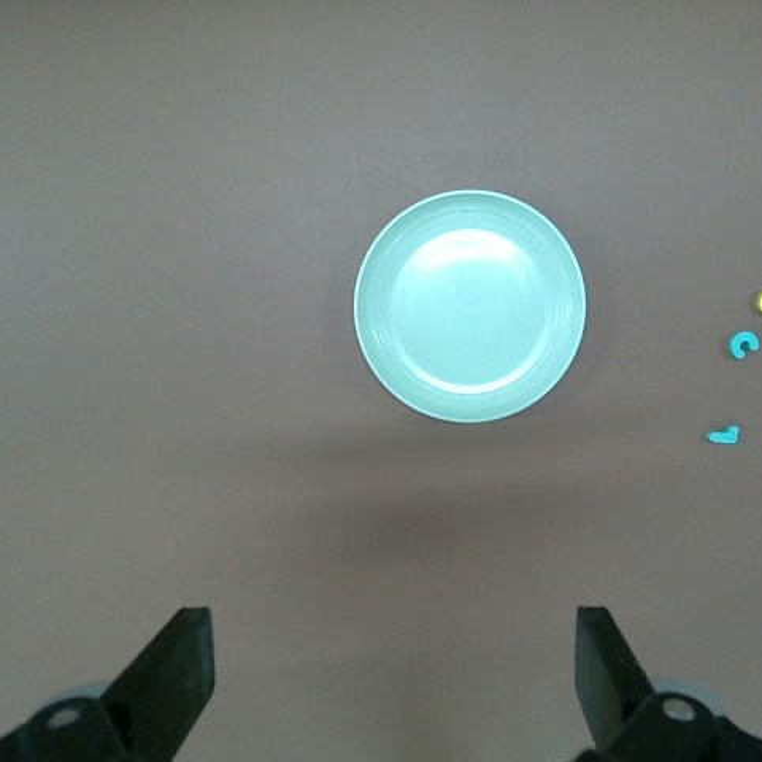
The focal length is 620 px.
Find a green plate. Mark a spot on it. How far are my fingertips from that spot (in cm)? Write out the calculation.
Where the fingertips would meet: at (396, 620), depth ≈ 16.4 cm
Green plate: at (470, 292), depth ≈ 54.2 cm
Forward = object depth - fingertip depth = 54.2 - 16.4 = 37.8 cm
Right of the fingertips ≈ 4.2 cm
Down from the fingertips ≈ -14.6 cm
Distance = √(forward² + right² + down²) = √(37.8² + 4.2² + (-14.6)²) = 40.7 cm
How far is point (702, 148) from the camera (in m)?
0.529
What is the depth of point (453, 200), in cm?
51.7
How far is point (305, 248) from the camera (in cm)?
54.2
